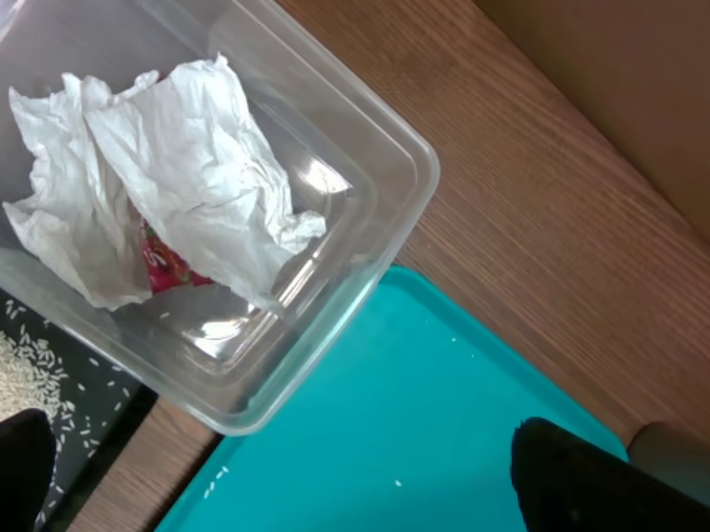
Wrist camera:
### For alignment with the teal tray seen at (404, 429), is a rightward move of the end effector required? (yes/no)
yes

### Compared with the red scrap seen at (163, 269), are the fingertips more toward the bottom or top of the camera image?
bottom

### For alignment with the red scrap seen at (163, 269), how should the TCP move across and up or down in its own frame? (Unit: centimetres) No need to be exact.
left: 7 centimeters and down: 5 centimeters

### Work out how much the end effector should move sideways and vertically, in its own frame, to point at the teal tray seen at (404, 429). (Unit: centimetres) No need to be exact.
right: 9 centimeters and down: 20 centimeters

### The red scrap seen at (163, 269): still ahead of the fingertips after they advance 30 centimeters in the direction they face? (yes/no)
no

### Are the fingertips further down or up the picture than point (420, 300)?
down

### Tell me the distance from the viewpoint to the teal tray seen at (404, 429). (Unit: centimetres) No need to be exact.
~37 centimeters

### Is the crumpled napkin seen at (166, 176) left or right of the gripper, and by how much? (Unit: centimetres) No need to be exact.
left: 7 centimeters

